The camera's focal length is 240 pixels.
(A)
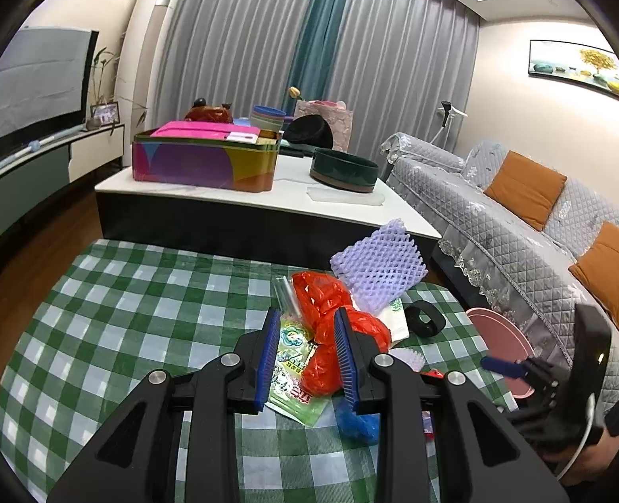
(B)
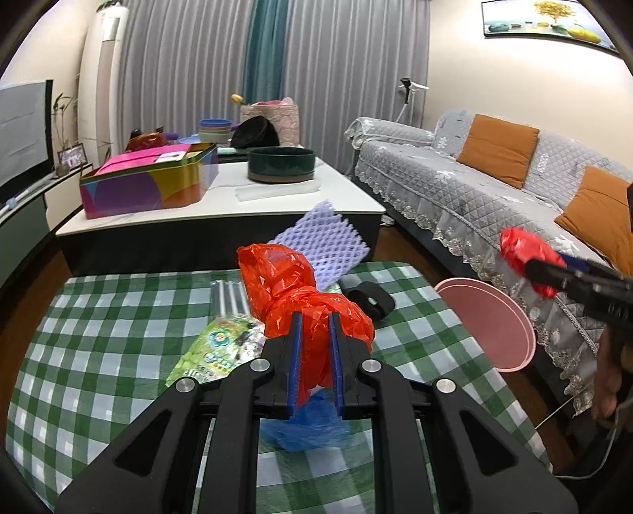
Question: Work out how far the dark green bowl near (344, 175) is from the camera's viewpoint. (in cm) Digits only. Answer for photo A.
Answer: 43.9

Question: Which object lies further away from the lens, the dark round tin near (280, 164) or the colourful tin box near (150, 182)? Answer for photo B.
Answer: dark round tin

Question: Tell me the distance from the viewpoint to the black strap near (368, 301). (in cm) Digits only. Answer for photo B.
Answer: 28.9

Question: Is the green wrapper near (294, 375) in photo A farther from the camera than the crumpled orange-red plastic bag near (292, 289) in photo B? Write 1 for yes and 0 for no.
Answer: 1

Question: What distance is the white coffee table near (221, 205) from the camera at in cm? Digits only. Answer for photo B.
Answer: 33.7

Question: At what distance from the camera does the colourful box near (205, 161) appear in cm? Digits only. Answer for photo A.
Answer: 31.1

